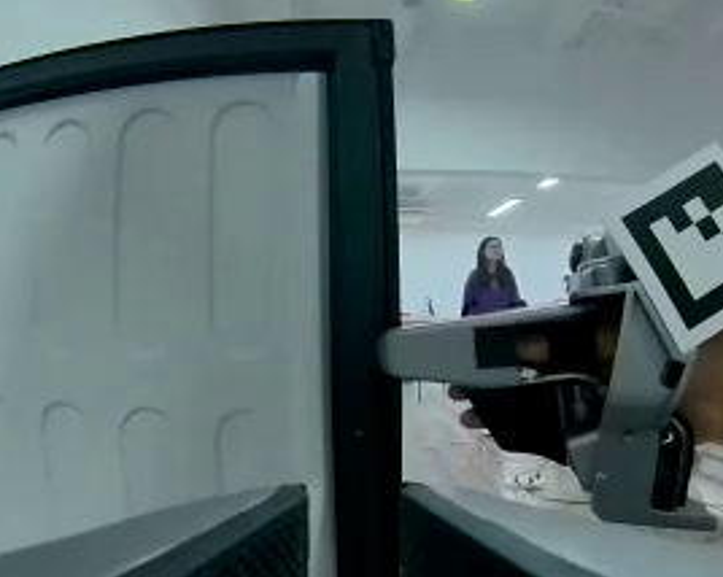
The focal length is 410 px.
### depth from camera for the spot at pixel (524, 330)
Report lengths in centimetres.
Around 17.2 cm.

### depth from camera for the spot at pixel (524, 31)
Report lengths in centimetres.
Around 292.7 cm.

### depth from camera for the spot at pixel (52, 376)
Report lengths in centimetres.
Around 20.3 cm.

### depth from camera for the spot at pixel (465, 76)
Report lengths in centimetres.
Around 308.6 cm.

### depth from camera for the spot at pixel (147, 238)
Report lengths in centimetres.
Around 20.7 cm.

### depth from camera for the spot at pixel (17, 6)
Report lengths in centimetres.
Around 65.6 cm.

